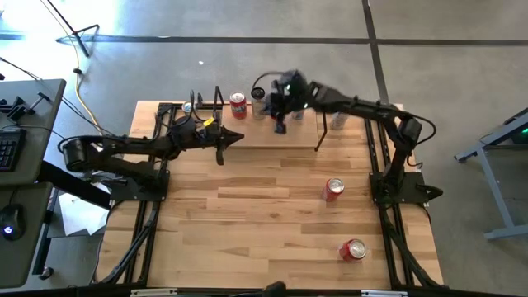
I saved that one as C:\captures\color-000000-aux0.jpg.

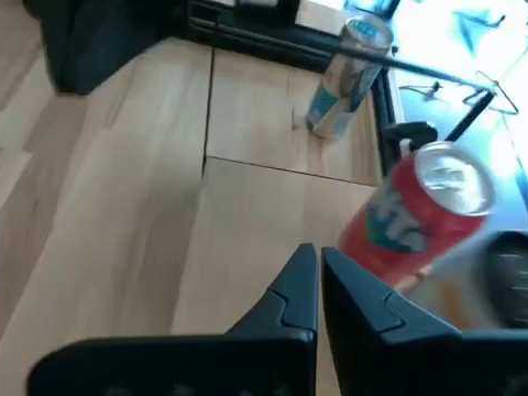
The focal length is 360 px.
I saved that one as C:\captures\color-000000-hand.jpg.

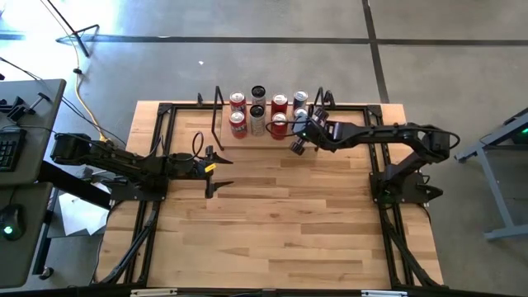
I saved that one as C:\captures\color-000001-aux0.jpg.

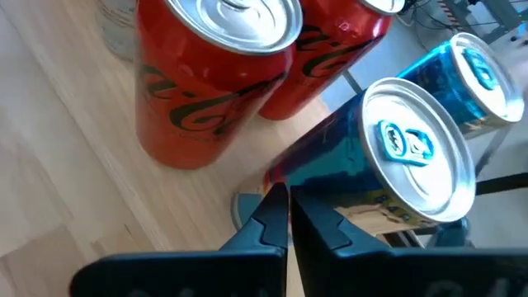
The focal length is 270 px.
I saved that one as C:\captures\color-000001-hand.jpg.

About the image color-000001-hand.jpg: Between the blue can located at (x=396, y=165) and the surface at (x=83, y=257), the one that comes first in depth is the blue can located at (x=396, y=165).
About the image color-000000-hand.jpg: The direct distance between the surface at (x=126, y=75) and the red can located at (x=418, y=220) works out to 371 millimetres.
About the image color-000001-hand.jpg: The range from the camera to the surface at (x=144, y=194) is 175 millimetres.
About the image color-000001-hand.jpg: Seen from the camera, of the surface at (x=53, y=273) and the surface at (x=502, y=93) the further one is the surface at (x=53, y=273).
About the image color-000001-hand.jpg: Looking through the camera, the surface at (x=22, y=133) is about 196 millimetres away.
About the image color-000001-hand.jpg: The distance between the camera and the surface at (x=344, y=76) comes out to 1730 millimetres.
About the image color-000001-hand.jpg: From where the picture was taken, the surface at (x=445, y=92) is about 129 millimetres away.
